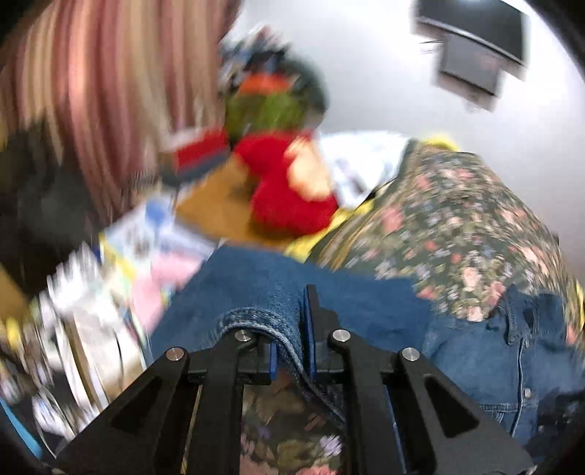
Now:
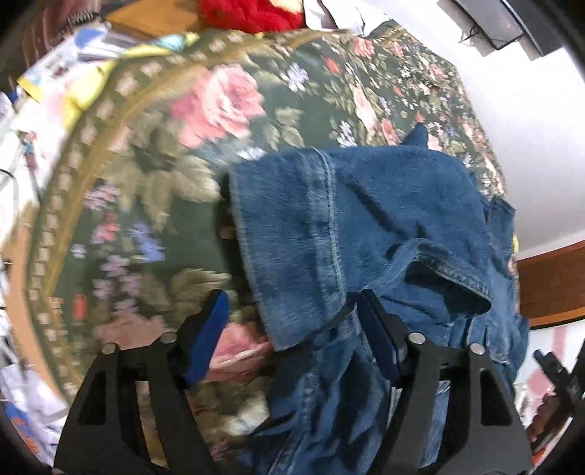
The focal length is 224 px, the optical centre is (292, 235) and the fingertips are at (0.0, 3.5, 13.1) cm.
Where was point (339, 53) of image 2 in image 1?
[373, 254]
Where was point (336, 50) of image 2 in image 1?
[370, 252]
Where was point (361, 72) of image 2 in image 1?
[393, 254]
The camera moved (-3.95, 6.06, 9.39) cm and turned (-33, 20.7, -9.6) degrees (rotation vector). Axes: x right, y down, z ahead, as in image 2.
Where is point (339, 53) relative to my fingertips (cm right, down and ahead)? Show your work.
Match in image 1: (373, 254)
Lens distortion: too large to triangulate
Estimated depth ~ 16.3 cm
Right of the camera ~ 4.6 cm
Down from the camera ~ -17.9 cm
Offset = (right, down, depth) - fingertips = (4.6, -17.9, 16.3) - (0.0, 3.5, 13.1) = (4.6, -21.4, 3.2) cm
Between the fingers? no
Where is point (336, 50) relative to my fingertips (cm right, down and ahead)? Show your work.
Match in image 1: (370, 252)
Lens distortion: too large to triangulate
Estimated depth ~ 16.2 cm
Right of the camera ~ 4.3 cm
Down from the camera ~ -18.3 cm
Offset = (right, down, depth) - fingertips = (4.3, -18.3, 16.2) - (0.0, 3.5, 13.1) = (4.3, -21.8, 3.1) cm
Between the fingers? no
